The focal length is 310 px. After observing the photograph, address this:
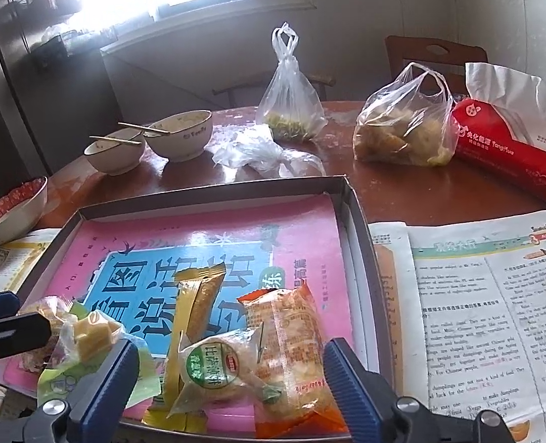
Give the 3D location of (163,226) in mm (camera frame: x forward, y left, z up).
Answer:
(307, 113, -3)

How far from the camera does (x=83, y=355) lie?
14.2cm

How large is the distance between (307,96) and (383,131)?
0.133 m

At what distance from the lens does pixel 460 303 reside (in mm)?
202

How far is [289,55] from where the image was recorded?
16.32 inches

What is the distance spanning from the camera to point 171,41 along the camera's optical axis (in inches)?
42.20

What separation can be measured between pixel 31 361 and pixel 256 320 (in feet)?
0.599

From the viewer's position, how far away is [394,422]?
0.214 feet

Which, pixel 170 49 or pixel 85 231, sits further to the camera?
pixel 170 49

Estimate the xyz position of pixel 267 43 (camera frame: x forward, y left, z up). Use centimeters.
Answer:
(108.3, 0.0, 70.6)

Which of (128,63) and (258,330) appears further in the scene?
(128,63)

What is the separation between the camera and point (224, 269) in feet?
0.689

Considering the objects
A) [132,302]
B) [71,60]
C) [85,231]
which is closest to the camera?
[132,302]

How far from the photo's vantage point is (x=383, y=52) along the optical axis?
1.052 m

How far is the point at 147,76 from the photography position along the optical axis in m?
1.148

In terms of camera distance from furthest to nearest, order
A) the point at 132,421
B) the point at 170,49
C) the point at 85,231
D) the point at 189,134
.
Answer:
the point at 170,49, the point at 189,134, the point at 85,231, the point at 132,421

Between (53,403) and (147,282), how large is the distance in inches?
7.57

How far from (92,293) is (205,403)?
0.174m

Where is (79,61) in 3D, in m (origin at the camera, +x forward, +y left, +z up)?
(0.904, 0.702, 0.646)

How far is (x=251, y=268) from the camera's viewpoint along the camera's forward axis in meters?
0.243

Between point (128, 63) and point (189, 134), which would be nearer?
point (189, 134)

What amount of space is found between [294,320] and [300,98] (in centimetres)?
35.9

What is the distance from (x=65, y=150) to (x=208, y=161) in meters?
0.759
